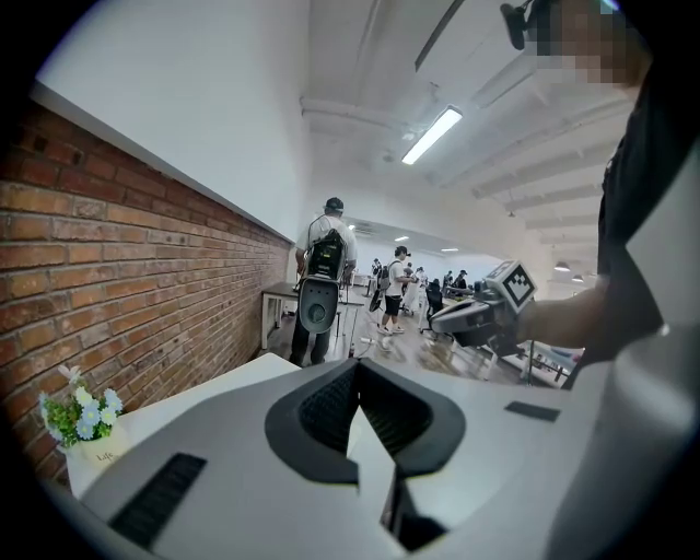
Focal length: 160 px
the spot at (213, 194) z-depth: 22.9 inches
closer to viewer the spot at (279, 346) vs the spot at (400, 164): the spot at (279, 346)
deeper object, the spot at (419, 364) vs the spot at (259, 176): the spot at (419, 364)
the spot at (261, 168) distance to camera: 37.6 inches
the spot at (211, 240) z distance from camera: 30.6 inches
